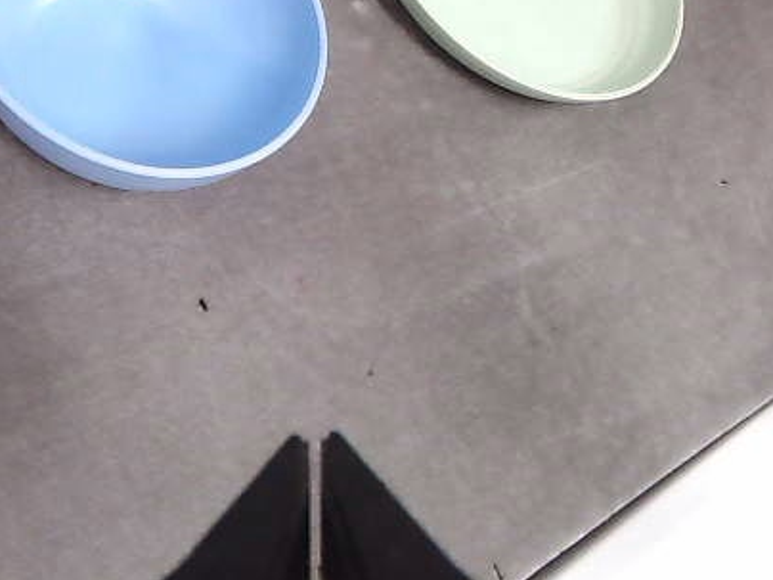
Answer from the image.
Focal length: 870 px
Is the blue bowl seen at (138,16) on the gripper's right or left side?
It's left for the blue bowl seen at (138,16).
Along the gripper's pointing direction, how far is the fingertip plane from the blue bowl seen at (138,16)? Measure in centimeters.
26.6 cm along the approach axis.
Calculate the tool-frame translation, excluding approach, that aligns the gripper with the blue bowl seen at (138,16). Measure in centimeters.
You'd move 7.5 cm to the left and 3.6 cm up.
